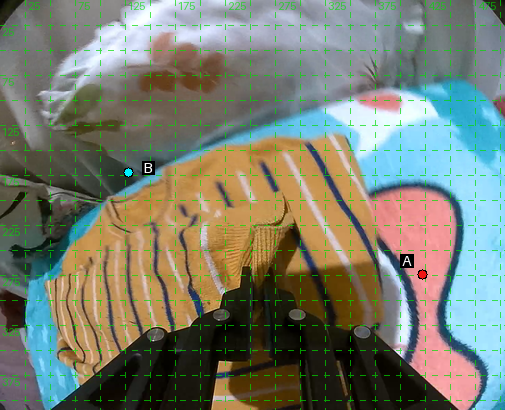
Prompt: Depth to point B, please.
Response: 30.0 centimeters

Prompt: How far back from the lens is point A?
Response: 13.8 centimeters

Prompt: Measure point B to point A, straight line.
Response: 40.9 centimeters

